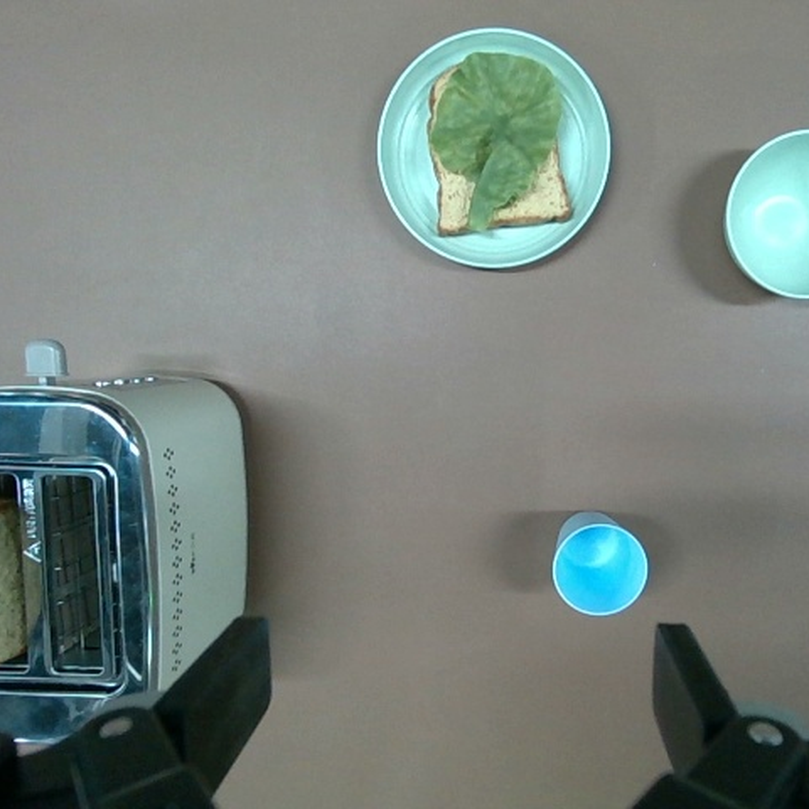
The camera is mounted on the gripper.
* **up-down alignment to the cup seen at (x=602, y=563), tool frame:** down: 0.113 meters
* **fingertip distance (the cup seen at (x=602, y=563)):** 0.447 meters
